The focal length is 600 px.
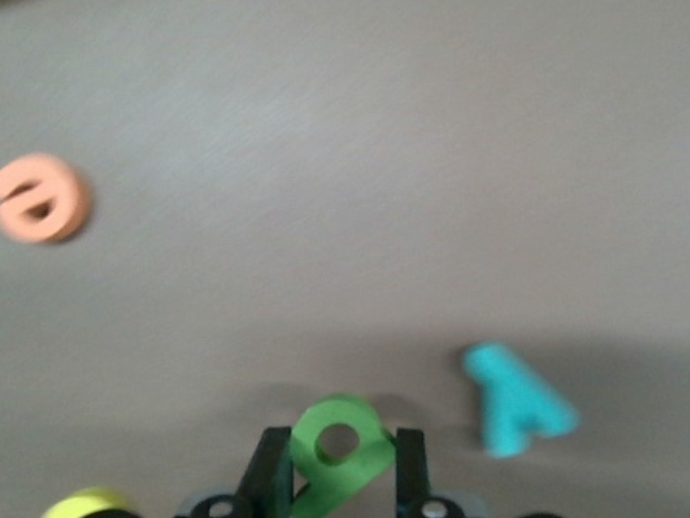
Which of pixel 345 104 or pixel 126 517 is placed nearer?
pixel 126 517

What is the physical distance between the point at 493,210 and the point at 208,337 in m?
0.096

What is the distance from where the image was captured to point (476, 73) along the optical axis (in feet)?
0.589

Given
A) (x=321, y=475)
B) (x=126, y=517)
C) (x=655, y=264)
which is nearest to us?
(x=126, y=517)

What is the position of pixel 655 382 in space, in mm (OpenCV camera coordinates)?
(94, 37, 176)

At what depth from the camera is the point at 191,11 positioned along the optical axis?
0.188 m

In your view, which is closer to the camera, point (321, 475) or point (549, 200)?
point (321, 475)

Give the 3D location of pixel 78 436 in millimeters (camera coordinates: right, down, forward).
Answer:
(-84, 56, 195)

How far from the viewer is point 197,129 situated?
189mm

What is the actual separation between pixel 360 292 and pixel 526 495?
3.16 inches

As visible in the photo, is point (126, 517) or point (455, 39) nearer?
point (126, 517)

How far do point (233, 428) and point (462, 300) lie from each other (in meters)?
0.082

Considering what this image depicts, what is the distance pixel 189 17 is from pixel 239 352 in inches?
4.15

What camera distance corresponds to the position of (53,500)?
7.73 inches

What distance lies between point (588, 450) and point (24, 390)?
0.177 meters

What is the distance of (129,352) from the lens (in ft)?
0.632

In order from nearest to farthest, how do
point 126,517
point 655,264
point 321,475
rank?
point 126,517
point 321,475
point 655,264

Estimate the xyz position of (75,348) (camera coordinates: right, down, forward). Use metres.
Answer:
(-0.085, 0.028, 0.195)

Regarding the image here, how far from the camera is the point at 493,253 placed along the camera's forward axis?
18.0cm

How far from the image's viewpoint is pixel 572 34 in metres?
0.176

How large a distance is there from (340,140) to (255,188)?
0.030 metres

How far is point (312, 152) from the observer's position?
185 millimetres

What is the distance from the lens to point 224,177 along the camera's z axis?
18.8cm
